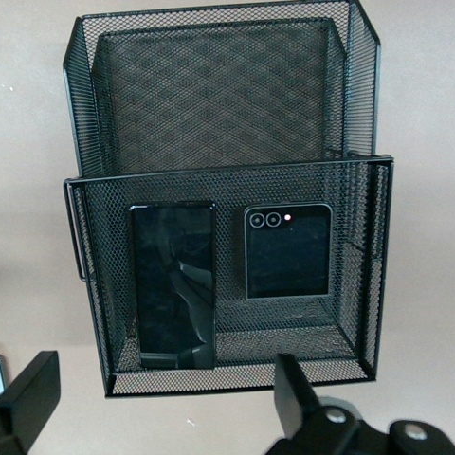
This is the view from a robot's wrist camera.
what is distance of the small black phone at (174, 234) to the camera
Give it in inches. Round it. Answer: 12 in
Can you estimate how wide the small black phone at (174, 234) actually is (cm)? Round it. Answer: 7 cm
